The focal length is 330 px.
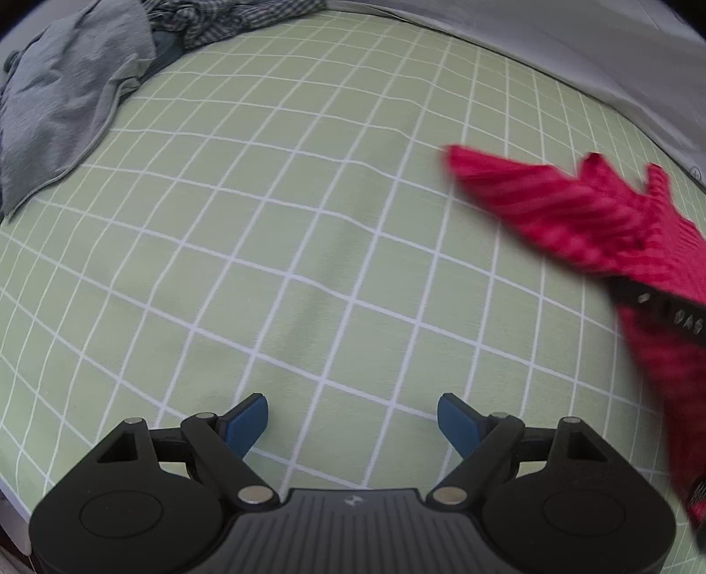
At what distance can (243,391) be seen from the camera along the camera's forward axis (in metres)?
0.149

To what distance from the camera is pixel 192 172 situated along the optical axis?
0.184 meters

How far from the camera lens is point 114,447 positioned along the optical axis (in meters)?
0.065

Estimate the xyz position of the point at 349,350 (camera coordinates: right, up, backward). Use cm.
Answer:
(-1.1, -1.6, -16.2)

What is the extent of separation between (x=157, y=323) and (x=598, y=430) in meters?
0.281

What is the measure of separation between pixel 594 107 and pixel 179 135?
0.524 metres

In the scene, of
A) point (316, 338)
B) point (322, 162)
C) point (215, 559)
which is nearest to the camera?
point (215, 559)

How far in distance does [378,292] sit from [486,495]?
0.416ft

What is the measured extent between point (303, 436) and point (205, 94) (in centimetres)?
29.8

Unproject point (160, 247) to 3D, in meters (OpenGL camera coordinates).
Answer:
(-0.131, 0.045, -0.165)

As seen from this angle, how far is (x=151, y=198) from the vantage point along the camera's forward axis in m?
0.174

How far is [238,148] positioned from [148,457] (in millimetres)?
211

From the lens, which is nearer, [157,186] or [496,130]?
[157,186]

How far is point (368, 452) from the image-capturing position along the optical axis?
0.485 feet

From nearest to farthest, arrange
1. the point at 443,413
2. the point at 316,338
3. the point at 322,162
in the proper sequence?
the point at 443,413, the point at 316,338, the point at 322,162

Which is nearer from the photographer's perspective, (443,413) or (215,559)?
(215,559)

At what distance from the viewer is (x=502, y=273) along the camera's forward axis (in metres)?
0.188

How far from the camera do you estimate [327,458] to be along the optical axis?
0.144 metres

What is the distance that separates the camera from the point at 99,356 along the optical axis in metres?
0.140

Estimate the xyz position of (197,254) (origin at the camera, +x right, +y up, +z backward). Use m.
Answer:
(-0.102, 0.038, -0.167)

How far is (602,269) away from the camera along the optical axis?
193 mm

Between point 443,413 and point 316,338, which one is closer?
point 443,413

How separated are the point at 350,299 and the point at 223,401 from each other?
8.5 centimetres
